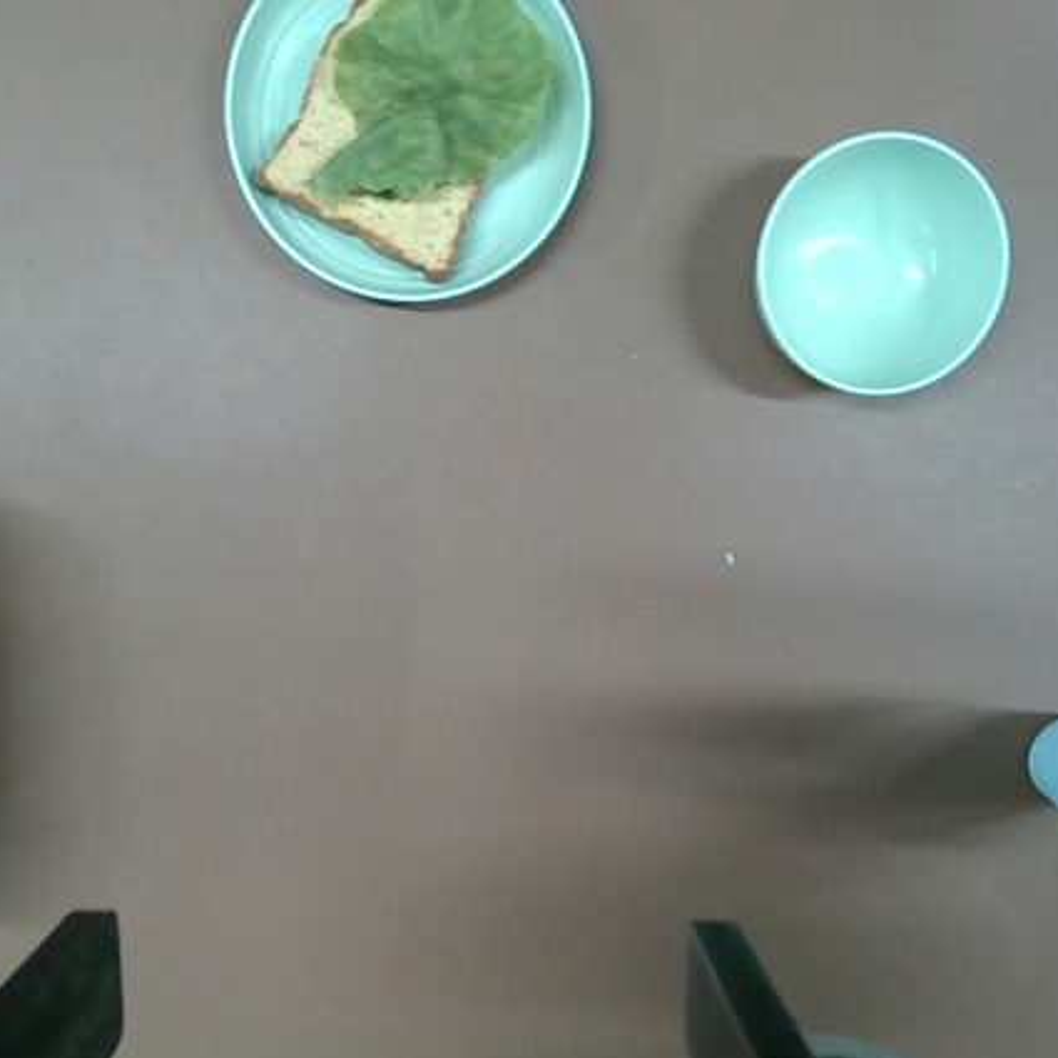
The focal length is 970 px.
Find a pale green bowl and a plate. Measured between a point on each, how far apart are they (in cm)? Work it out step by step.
Pale green bowl: pixel (887, 242), depth ≈ 54.5 cm
Plate: pixel (526, 197), depth ≈ 54.3 cm
Difference across the image ≈ 20.7 cm
Depth difference = 54.5 - 54.3 = 0.2 cm
Total distance = sqrt(difference across the image^2 + depth difference^2) = sqrt(20.7^2 + 0.2^2) = 20.7 cm
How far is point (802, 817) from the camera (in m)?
0.615
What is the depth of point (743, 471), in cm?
58.0
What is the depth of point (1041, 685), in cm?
60.3
